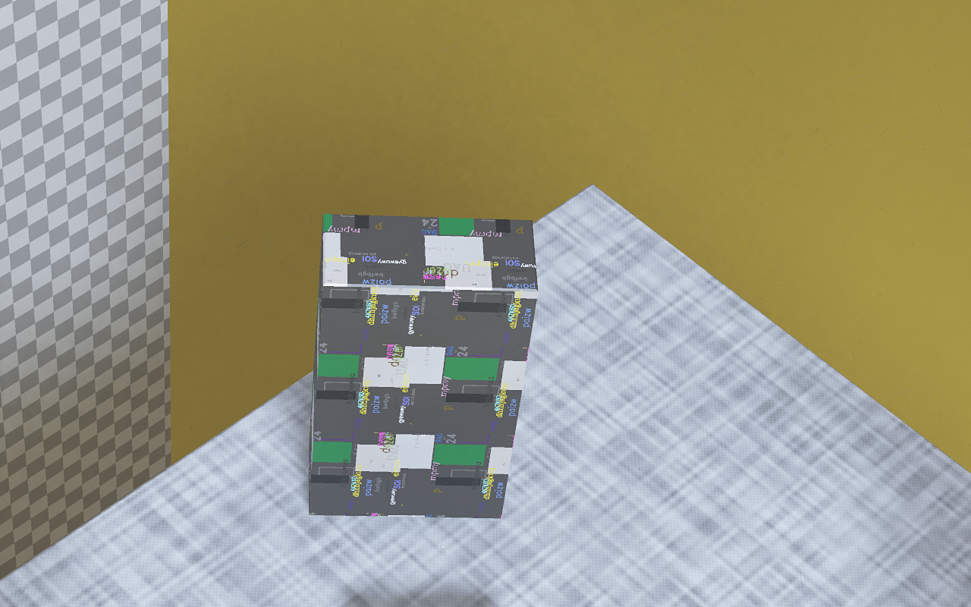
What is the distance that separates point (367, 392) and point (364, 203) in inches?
51.96

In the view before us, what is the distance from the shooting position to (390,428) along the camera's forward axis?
1.06 meters

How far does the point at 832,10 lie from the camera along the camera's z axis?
2.61 meters

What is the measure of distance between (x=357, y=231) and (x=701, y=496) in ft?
0.76

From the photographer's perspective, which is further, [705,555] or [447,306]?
[705,555]

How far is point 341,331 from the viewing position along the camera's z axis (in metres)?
1.01

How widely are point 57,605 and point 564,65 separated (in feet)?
4.99

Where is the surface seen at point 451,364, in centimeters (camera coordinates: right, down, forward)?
(-1.4, 2.6, 102.8)

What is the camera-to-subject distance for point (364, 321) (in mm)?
1005

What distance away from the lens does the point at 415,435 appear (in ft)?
3.49

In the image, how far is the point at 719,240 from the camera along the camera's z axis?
2362 millimetres

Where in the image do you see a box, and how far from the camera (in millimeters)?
(419, 364), 1027 millimeters

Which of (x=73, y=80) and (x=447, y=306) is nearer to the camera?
(x=447, y=306)

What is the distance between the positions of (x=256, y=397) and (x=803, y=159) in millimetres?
637

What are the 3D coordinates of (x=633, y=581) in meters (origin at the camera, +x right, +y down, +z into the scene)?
(0.067, 0.126, 1.097)

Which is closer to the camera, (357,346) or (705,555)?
(357,346)

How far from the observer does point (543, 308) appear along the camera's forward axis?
120.2cm

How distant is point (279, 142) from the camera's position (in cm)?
239.6
